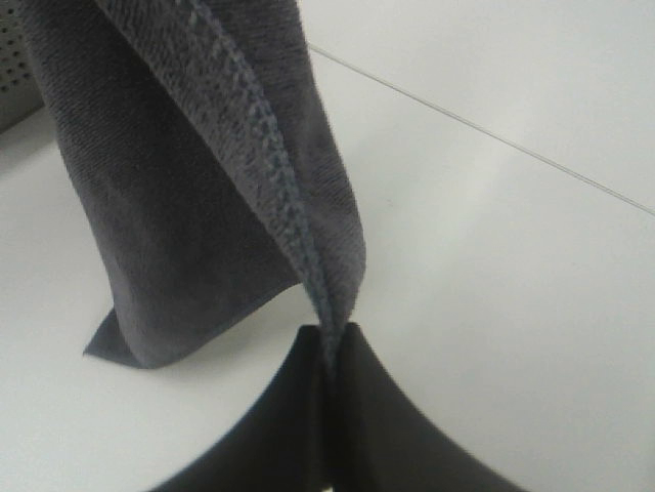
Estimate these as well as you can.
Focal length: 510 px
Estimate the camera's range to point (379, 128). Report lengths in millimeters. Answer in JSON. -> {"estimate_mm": 430}
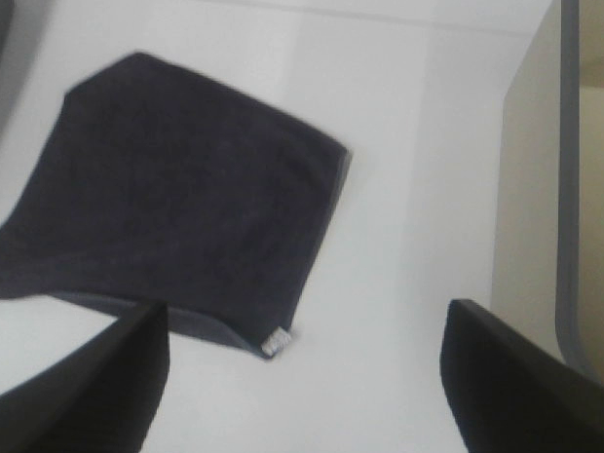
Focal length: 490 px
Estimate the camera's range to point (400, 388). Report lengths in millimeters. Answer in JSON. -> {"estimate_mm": 460}
